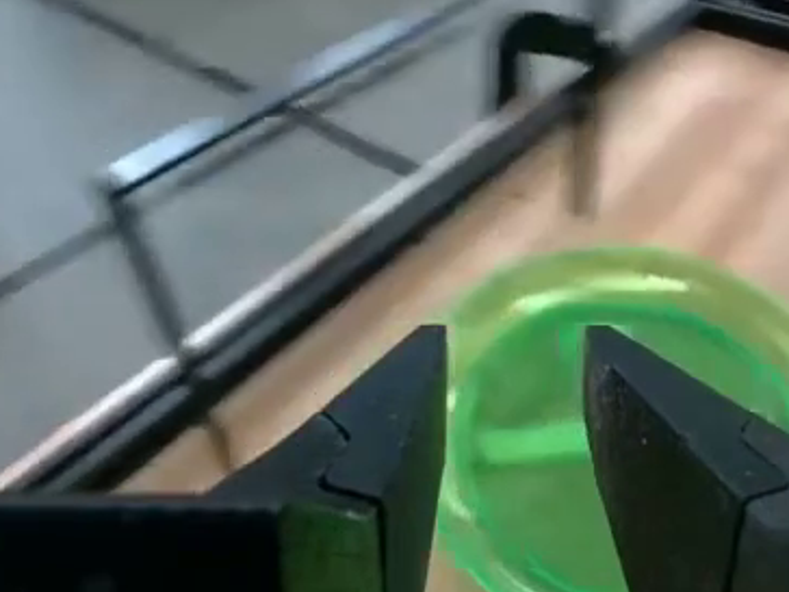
[request] how far to the green plate at pixel (525, 530) from the fingertips
Options: 19 cm | 13 cm | 9 cm
[reply] 13 cm
